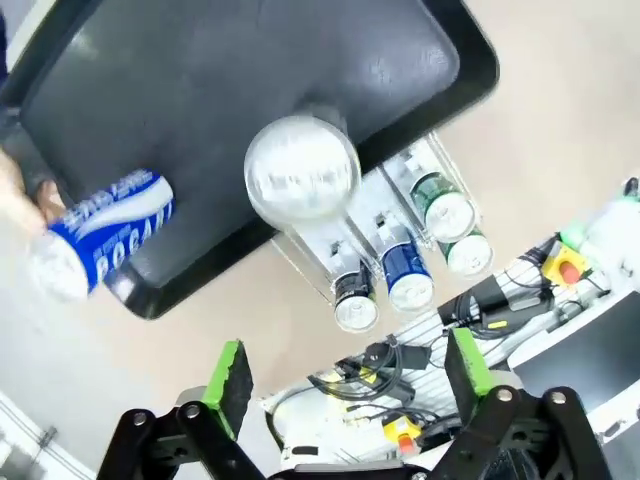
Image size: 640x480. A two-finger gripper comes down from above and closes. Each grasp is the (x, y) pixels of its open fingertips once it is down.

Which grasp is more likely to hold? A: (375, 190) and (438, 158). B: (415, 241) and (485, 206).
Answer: B

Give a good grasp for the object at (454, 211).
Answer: [[420, 250], [484, 205]]

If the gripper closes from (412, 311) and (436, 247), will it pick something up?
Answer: No

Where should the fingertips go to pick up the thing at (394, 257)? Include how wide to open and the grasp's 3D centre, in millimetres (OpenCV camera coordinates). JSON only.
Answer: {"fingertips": [[378, 288], [437, 269]], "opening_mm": 71, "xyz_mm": [102, 40, 407]}

